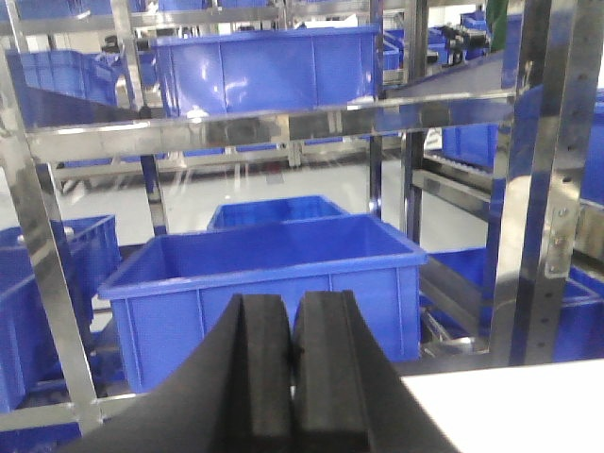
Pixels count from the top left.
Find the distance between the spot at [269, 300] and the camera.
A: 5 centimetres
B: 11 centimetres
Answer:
B: 11 centimetres
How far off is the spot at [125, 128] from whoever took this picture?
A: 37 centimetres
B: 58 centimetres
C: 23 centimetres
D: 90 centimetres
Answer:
B: 58 centimetres
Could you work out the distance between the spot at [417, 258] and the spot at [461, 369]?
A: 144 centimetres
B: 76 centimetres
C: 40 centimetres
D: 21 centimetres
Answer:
D: 21 centimetres
